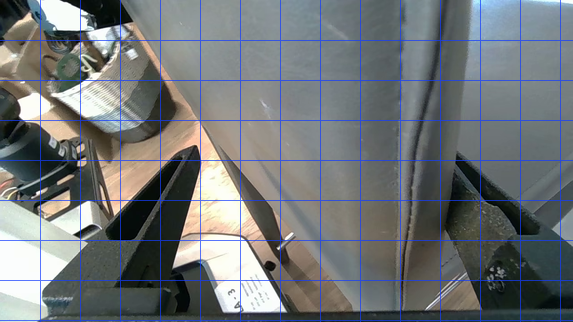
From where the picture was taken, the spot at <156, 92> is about 120.5cm away.
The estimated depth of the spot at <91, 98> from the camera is 98.7cm.
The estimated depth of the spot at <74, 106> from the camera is 99.2cm.
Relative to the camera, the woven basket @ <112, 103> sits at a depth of 103.0cm.
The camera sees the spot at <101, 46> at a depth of 107.4cm.
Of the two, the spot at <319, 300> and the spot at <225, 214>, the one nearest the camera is the spot at <319, 300>.
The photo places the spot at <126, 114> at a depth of 108.7cm.
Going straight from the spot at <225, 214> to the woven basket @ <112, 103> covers 58.1cm.
